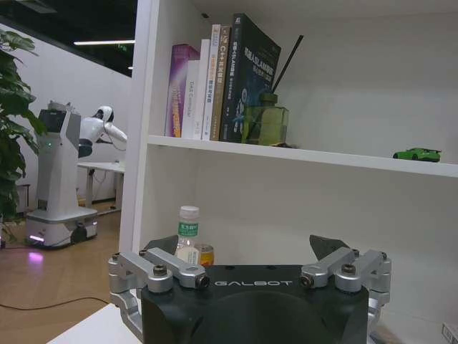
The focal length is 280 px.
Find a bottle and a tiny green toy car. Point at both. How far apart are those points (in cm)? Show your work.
Bottle: at (188, 254), depth ≈ 57.2 cm
Tiny green toy car: at (424, 154), depth ≈ 45.9 cm
Gap in the image plane ≈ 44.9 cm
Depth gap = 57.2 - 45.9 = 11.3 cm
Total distance = sqrt(gap in the image plane^2 + depth gap^2) = sqrt(44.9^2 + 11.3^2) = 46.3 cm
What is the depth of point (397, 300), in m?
0.65
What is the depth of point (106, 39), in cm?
679.0
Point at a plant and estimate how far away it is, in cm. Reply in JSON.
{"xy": [16, 97], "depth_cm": 187.9}
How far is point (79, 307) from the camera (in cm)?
178.9
